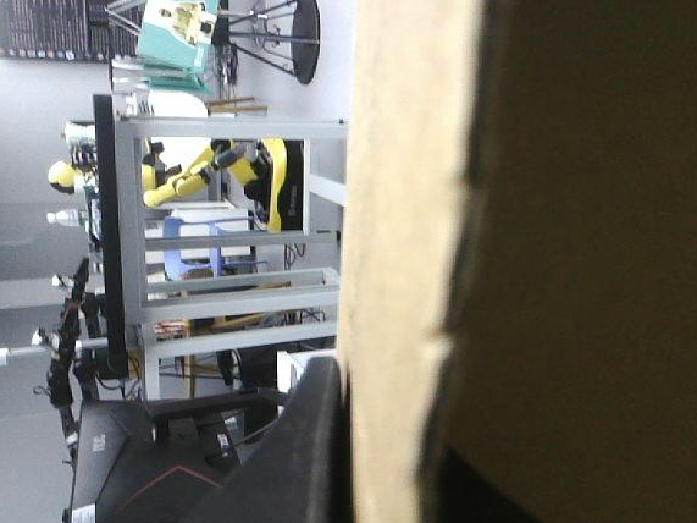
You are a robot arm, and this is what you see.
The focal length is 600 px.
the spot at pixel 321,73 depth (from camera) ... 2.99 m
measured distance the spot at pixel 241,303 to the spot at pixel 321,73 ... 1.49 m
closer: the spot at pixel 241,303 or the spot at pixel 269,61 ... the spot at pixel 241,303
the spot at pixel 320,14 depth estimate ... 2.93 m
